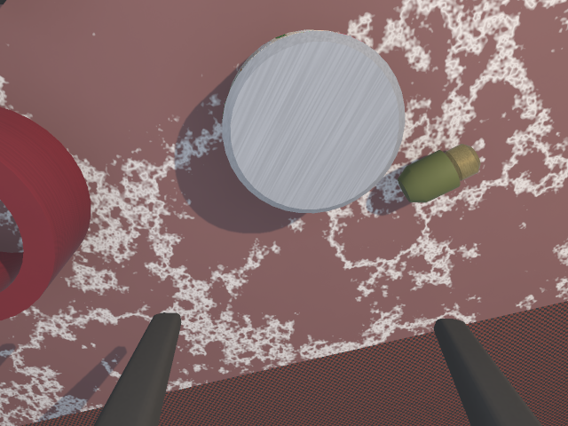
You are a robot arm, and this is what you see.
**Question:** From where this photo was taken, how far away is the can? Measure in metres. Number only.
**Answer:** 0.180

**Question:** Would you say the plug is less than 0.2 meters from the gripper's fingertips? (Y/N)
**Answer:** Y.

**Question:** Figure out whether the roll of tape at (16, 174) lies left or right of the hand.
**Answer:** left

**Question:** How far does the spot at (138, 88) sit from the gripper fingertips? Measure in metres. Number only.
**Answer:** 0.159

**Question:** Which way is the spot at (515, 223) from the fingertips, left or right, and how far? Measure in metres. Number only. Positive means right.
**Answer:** +0.141

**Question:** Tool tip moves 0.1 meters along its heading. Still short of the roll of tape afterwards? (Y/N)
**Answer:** N.

